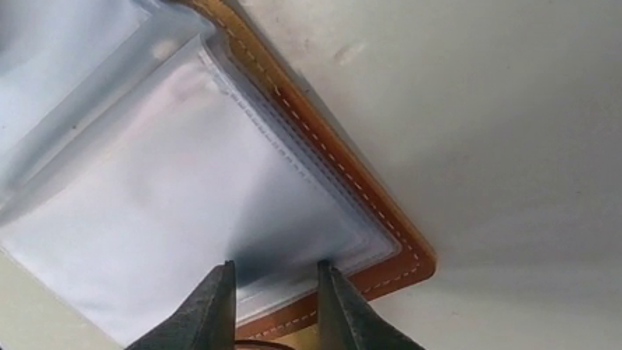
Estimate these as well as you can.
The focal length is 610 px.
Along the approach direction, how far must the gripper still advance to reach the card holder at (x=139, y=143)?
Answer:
12 millimetres from the fingertips.
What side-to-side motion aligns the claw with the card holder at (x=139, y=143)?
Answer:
Looks like 29 millimetres to the left.
